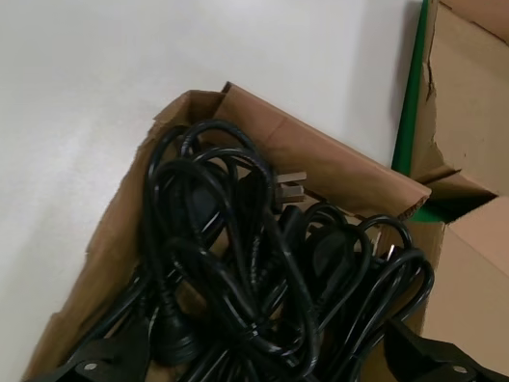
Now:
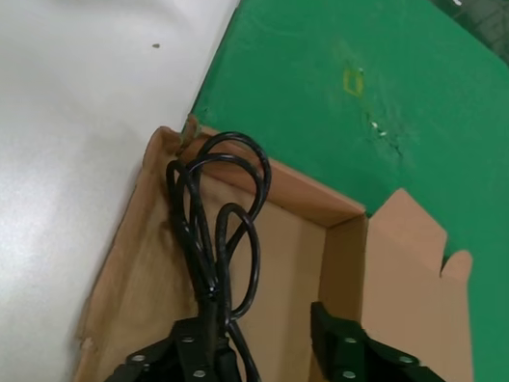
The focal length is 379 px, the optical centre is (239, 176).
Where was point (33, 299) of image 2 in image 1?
[363, 80]
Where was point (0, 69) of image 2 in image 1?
out of view
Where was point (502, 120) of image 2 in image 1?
out of view
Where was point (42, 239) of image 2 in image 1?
[360, 44]
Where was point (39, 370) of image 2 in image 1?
[376, 124]
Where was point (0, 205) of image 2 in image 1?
[332, 19]
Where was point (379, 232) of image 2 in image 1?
out of view
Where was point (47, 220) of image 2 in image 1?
[360, 32]
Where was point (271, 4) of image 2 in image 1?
out of view
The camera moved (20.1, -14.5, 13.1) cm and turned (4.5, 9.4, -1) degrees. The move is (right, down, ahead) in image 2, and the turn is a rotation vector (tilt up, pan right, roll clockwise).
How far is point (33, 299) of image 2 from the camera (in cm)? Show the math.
Same point in image 1: (363, 80)
Lens distortion: small
With the camera's turn undone = (363, 80) rotated by (-4.5, -9.4, 1) degrees = (297, 116)
Shift in x = 297 - 33 = 264 px
Pixels from centre = 297 - 239 = 58 px
Depth = (focal length · move right - pixels from centre · move ahead) / shift = (379 · 20.1 - 58 · 13.1) / 264 = (7617.9 - 759.8) / 264 = 6858.1 / 264 = 26.0 cm
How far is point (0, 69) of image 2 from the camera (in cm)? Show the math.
Same point in image 1: out of view, so can't triangulate
Estimated depth ≈ 29.6 cm
